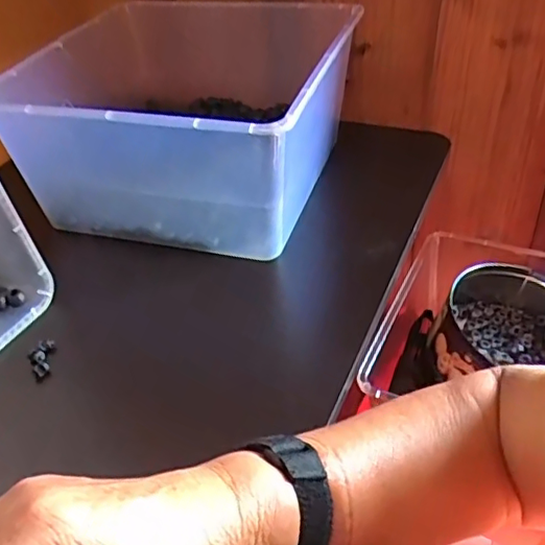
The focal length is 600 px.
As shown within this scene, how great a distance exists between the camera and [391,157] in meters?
0.747

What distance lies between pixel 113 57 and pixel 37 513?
1.980ft

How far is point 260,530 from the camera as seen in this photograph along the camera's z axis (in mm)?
264

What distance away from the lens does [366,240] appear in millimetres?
698

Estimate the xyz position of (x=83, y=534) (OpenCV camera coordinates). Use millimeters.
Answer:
(-69, 95, 214)

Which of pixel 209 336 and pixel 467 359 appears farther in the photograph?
pixel 467 359

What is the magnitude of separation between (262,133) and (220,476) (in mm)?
258

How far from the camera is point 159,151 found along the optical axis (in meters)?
0.481

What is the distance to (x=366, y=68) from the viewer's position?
77.7cm

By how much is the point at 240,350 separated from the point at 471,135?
48.5cm

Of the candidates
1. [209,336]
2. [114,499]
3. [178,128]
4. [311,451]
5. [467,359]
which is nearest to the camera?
[114,499]

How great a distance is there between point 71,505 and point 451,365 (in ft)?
1.717

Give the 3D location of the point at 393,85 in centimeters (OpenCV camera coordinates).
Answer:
(15.5, -24.1, 78.3)

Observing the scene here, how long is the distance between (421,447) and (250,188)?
25.4 centimetres

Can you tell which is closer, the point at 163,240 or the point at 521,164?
the point at 163,240

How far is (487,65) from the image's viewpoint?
2.440ft

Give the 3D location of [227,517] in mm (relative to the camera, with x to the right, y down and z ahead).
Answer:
(-19, 105, 255)

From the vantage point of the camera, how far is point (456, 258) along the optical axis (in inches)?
31.63

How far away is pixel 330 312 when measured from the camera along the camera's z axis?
0.563 meters

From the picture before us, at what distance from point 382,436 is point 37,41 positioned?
783mm

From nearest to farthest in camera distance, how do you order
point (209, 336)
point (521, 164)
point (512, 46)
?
point (209, 336)
point (512, 46)
point (521, 164)

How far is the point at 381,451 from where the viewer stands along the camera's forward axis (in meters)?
0.315

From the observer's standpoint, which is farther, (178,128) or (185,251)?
(185,251)
